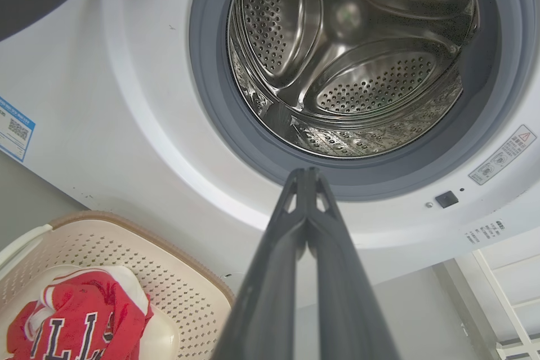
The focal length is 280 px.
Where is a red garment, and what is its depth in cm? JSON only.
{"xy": [74, 330], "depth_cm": 29.2}
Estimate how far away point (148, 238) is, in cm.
38.8
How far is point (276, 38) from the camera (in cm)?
65.3
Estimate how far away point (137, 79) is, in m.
0.32
